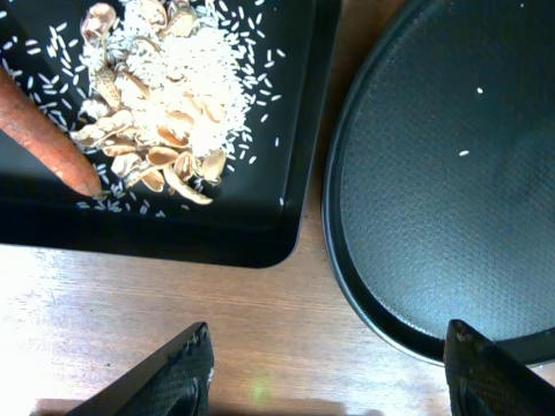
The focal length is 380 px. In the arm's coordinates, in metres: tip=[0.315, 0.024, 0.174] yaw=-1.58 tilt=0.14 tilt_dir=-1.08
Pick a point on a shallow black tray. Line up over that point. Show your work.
Shallow black tray: pixel (239, 231)
Spot straight below the gripper: (300, 168)
Offset right in the picture ≈ -0.045 m
Offset up in the picture ≈ -0.053 m
Picture right, in the arm's axes = (cos(yaw), sin(yaw)) = (cos(-1.58), sin(-1.58)) = (-0.009, -1.000)
Picture up, in the arm's axes = (-sin(yaw), cos(yaw)) = (1.000, -0.009)
Move = offset right × picture right + offset up × picture up = -0.045 × (-0.009, -1.000) + (-0.053) × (1.000, -0.009) = (-0.053, 0.045) m
Goal = tip + move = (0.315, 0.024) + (-0.053, 0.045) = (0.262, 0.069) m
Length of the move = √((-0.053)² + 0.045²) = 0.070 m
Already lined up (within 0.02 m)? 0.070 ≥ 0.02, so no
